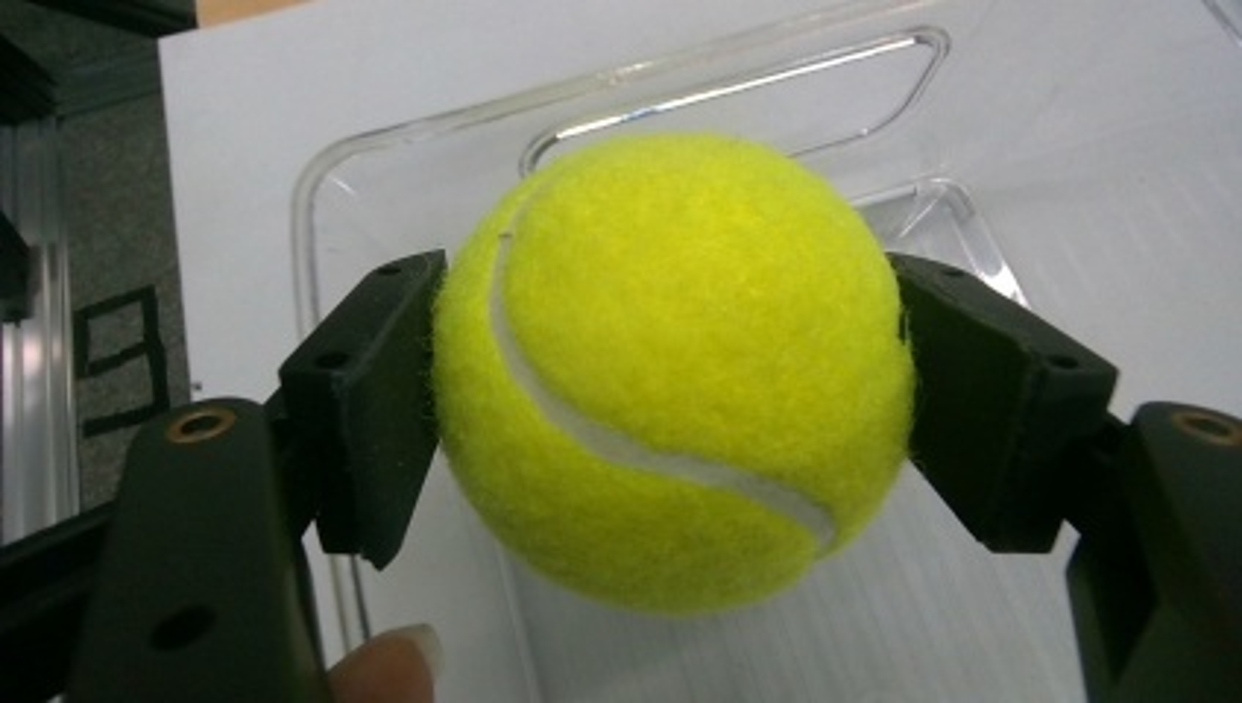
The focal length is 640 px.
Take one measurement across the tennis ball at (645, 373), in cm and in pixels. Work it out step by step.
Real size ≈ 6.9 cm
Edge pixels: (434, 373), (912, 373)
Size in pixels = 912 - 434 = 478 px
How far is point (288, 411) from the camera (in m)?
0.076
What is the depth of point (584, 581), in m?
0.087
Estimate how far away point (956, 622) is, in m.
0.144
